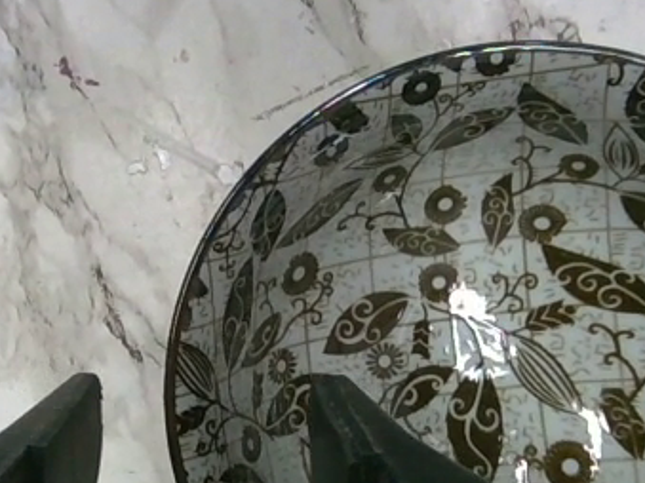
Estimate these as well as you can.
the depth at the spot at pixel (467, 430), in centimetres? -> Approximately 17.1 centimetres.
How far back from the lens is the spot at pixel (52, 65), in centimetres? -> Approximately 21.2 centimetres.
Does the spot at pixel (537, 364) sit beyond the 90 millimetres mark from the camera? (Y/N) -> Y.
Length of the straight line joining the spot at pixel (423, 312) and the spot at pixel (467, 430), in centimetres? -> Approximately 2.8 centimetres.
